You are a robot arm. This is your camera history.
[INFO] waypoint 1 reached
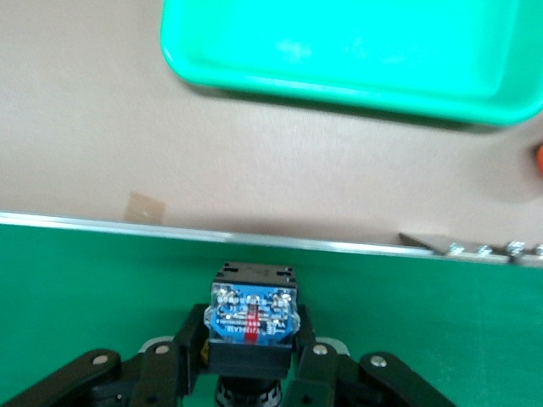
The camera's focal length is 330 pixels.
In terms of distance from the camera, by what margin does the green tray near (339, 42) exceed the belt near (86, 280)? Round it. 2 inches behind.
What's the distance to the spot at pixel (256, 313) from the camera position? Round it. Roughly 5 inches.
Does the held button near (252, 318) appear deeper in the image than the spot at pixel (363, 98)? no
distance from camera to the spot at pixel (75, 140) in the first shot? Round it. Maybe 10 inches.
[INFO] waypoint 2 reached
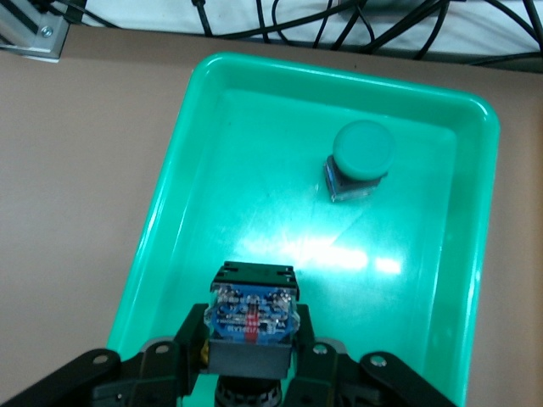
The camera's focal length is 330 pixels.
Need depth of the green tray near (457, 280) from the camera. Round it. It's 9 inches away.
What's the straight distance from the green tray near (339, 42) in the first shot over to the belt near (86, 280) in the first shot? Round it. I get 9 inches.
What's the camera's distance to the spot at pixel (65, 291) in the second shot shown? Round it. Close to 11 inches.
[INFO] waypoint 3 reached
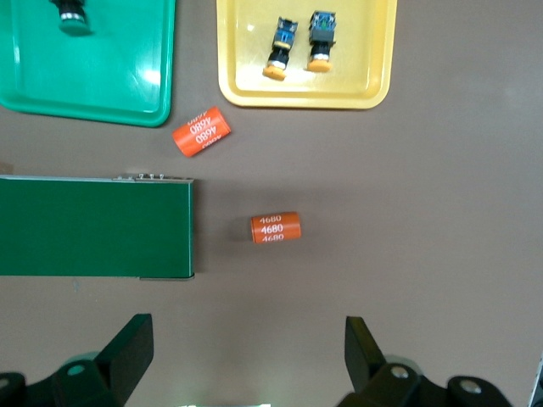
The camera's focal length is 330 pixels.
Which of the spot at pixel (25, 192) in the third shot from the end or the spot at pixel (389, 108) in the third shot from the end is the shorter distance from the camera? The spot at pixel (389, 108) in the third shot from the end.
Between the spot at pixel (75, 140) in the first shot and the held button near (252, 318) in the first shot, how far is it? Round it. Roughly 8 inches.
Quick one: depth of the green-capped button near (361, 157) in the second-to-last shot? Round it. Estimated at 8 inches.
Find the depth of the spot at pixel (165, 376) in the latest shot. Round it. 25 inches from the camera.
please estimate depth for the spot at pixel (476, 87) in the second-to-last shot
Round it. Depth: 11 inches.
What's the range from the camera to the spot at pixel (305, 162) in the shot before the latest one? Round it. Maybe 11 inches.
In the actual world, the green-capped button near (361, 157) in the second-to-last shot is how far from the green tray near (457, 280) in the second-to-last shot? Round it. Best guess: 5 inches.
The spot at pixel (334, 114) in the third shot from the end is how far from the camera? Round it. Its depth is about 9 inches.
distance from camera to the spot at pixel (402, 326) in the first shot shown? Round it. I'd estimate 7 inches.
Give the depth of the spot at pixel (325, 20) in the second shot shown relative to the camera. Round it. Depth: 12 inches.
